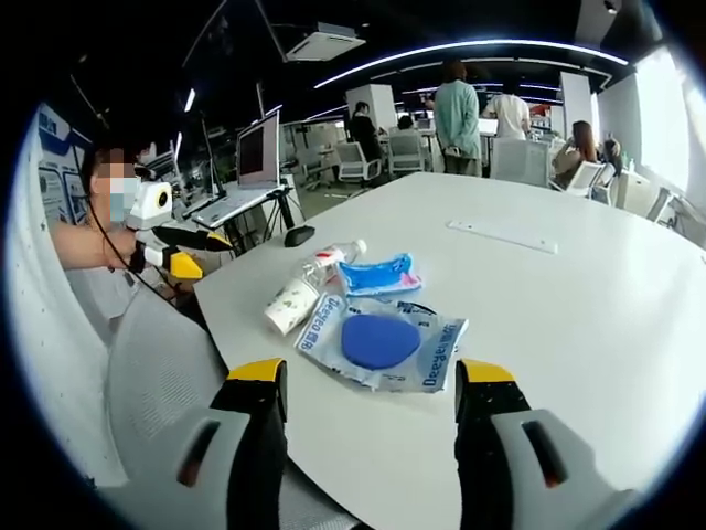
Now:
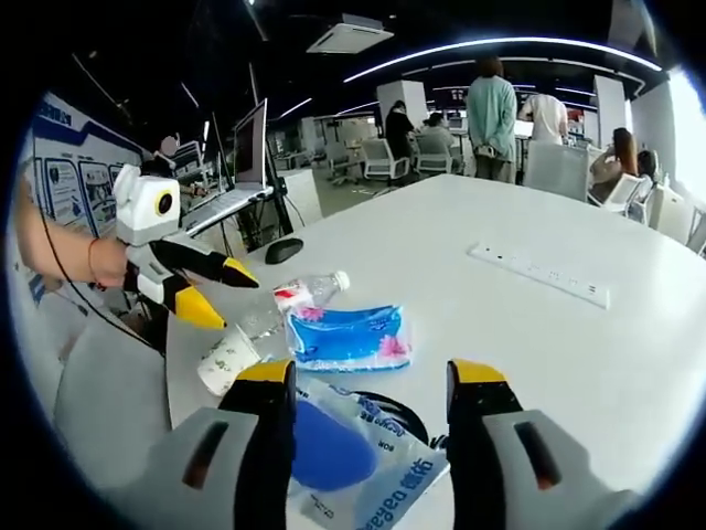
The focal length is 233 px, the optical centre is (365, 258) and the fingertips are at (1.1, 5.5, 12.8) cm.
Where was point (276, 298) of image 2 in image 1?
[318, 258]
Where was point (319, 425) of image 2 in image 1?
[374, 325]
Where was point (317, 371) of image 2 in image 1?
[362, 295]
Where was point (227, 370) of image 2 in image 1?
[294, 307]
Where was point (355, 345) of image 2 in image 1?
[384, 278]
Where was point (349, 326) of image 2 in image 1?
[379, 266]
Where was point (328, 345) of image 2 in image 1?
[366, 280]
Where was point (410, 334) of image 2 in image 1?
[418, 272]
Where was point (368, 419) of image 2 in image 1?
[408, 311]
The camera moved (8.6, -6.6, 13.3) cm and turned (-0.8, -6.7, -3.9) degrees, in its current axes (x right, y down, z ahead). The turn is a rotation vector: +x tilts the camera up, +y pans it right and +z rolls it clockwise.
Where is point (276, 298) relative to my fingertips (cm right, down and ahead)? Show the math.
Match in image 1: (318, 258)
Lens distortion: too large to triangulate
Estimated depth ≈ 30.2 cm
Right of the camera ≈ -12.4 cm
Down from the camera ≈ 5.6 cm
From the fingertips = (right, down, depth) − fingertips = (-12.4, 5.6, 30.2) − (1.1, 5.5, 12.8) = (-13.5, 0.1, 17.4) cm
Between the fingers? no
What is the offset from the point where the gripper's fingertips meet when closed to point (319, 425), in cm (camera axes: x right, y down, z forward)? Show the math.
Match in image 1: (374, 325)
Lens distortion: too large to triangulate
Estimated depth ≈ 16.9 cm
Right of the camera ≈ -4.2 cm
Down from the camera ≈ 15.3 cm
From the fingertips = (right, down, depth) − fingertips = (-4.2, 15.3, 16.9) − (1.1, 5.5, 12.8) = (-5.3, 9.8, 4.1) cm
Between the fingers? no
